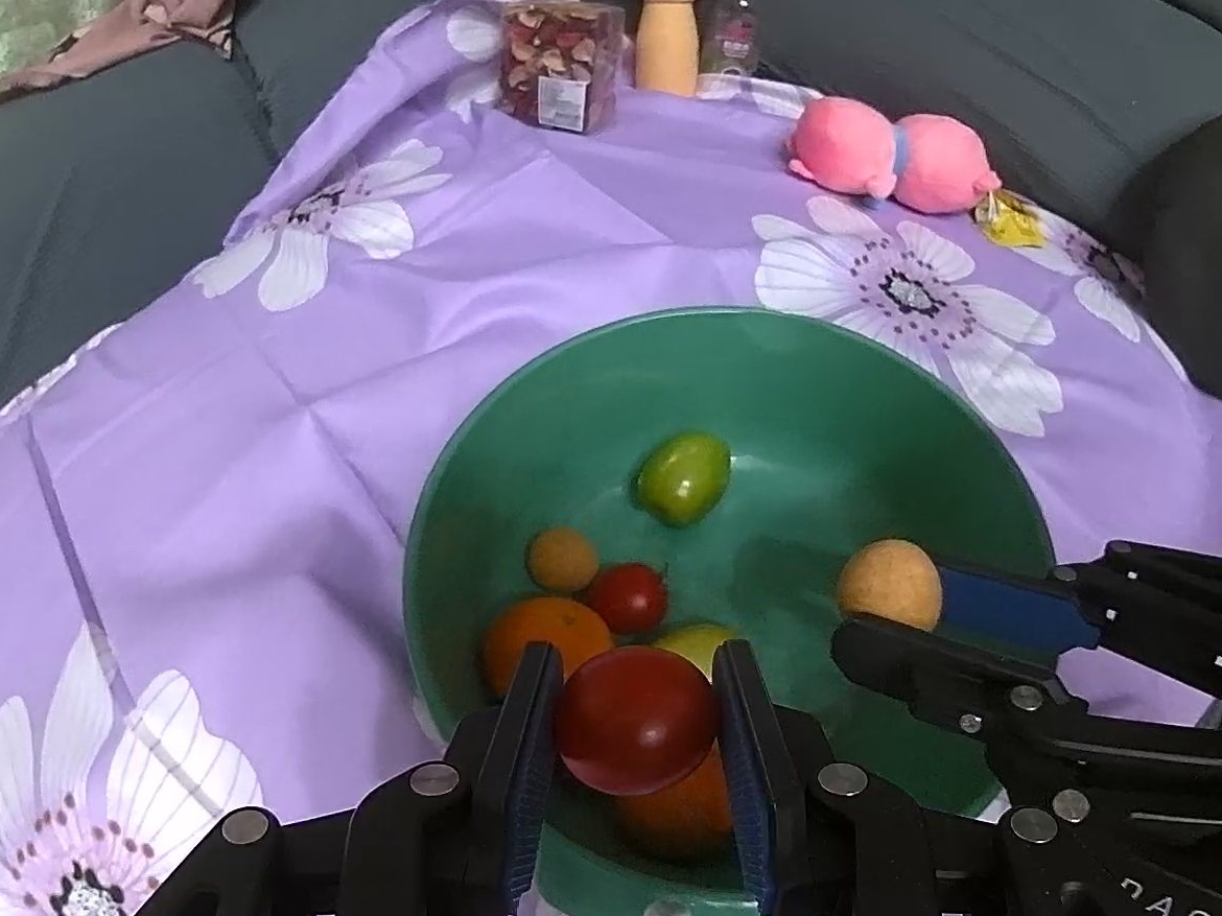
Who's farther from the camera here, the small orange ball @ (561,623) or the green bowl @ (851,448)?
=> green bowl
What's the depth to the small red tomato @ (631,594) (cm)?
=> 23.0
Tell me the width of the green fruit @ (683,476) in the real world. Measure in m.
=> 0.033
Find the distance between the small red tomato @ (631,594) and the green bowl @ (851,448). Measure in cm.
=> 11.1
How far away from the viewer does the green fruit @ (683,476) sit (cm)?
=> 25.5
